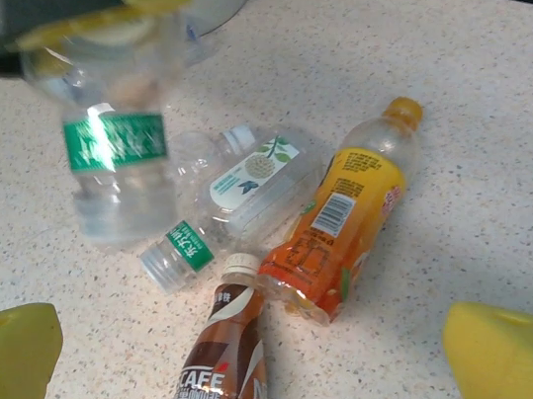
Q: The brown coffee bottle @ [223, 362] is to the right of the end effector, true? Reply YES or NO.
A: NO
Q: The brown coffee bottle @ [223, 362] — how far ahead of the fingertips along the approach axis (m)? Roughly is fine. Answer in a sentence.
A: Measured along the approach axis, the fingertips are short of the brown coffee bottle @ [223, 362] by 0.09 m.
